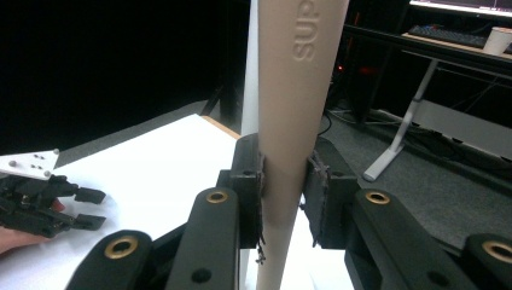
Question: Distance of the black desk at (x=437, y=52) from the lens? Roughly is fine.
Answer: 857 millimeters

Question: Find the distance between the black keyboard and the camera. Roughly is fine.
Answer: 1065 millimeters

